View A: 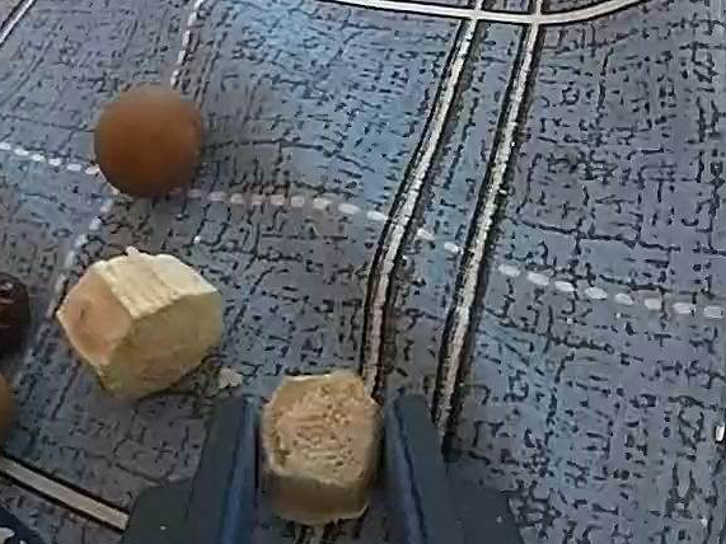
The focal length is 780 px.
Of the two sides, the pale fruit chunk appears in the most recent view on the left.
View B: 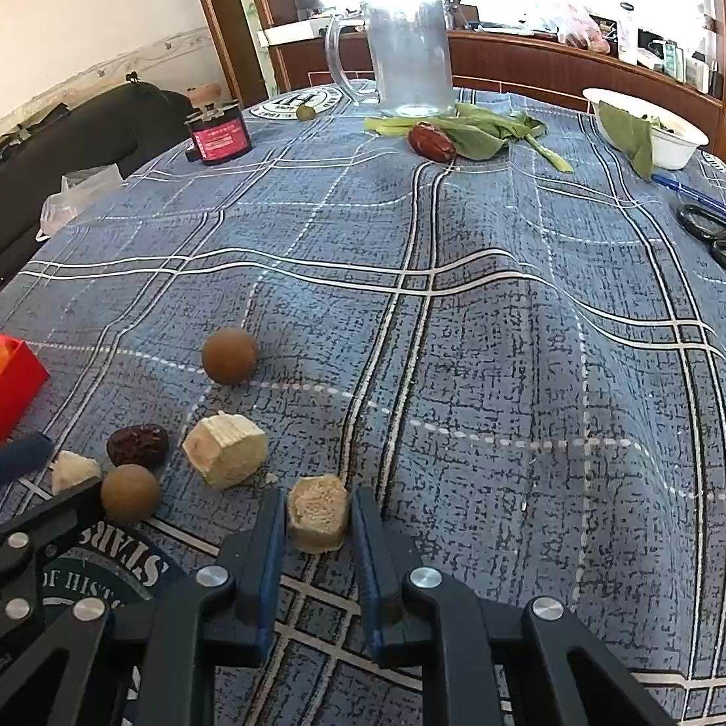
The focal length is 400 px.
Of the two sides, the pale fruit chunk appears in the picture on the left.
